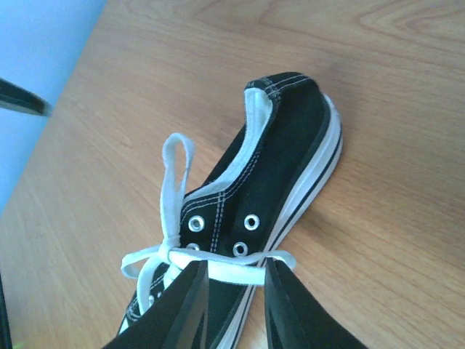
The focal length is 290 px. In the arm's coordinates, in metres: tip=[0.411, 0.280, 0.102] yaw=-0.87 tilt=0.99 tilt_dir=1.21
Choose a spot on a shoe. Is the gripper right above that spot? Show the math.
Shoe: pixel (231, 223)
Spot straight below the gripper: (330, 279)
Error right in the image ≈ -0.042 m
Error up in the image ≈ 0.032 m
Image right, in the arm's axes = (cos(yaw), sin(yaw)) = (cos(-0.87), sin(-0.87)) = (0.645, -0.764)
Image up, in the arm's axes = (-sin(yaw), cos(yaw)) = (0.764, 0.645)
Move = error right · image right + error up · image up = -0.042 · (0.645, -0.764) + 0.032 · (0.764, 0.645) = (-0.003, 0.053) m
Goal = tip + move = (0.411, 0.280) + (-0.003, 0.053) = (0.408, 0.333) m
Length of the move = √((-0.003)² + 0.053²) = 0.053 m
Lined up (within 0.02 m)? 0.053 ≥ 0.02, so no
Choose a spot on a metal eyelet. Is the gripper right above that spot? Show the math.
Metal eyelet: pixel (196, 225)
Spot straight below the gripper: (330, 279)
Error right in the image ≈ -0.060 m
Error up in the image ≈ 0.031 m
Image right, in the arm's axes = (cos(yaw), sin(yaw)) = (cos(-0.87), sin(-0.87)) = (0.645, -0.764)
Image up, in the arm's axes = (-sin(yaw), cos(yaw)) = (0.764, 0.645)
Move = error right · image right + error up · image up = -0.060 · (0.645, -0.764) + 0.031 · (0.764, 0.645) = (-0.015, 0.066) m
Goal = tip + move = (0.411, 0.280) + (-0.015, 0.066) = (0.396, 0.346) m
Length of the move = √((-0.015)² + 0.066²) = 0.068 m
Lined up (within 0.02 m)? 0.068 ≥ 0.02, so no
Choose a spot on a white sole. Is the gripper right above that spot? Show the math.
White sole: pixel (320, 167)
Spot straight below the gripper: (330, 279)
Error right in the image ≈ 0.009 m (as if seen from straight overhead; perspective puts the point's pixel left of the landing spot)
Error up in the image ≈ 0.060 m
Image right, in the arm's axes = (cos(yaw), sin(yaw)) = (cos(-0.87), sin(-0.87)) = (0.645, -0.764)
Image up, in the arm's axes = (-sin(yaw), cos(yaw)) = (0.764, 0.645)
Move = error right · image right + error up · image up = 0.009 · (0.645, -0.764) + 0.060 · (0.764, 0.645) = (0.052, 0.032) m
Goal = tip + move = (0.411, 0.280) + (0.052, 0.032) = (0.463, 0.312) m
Length of the move = √(0.052² + 0.032²) = 0.061 m
Lined up (within 0.02 m)? 0.061 ≥ 0.02, so no
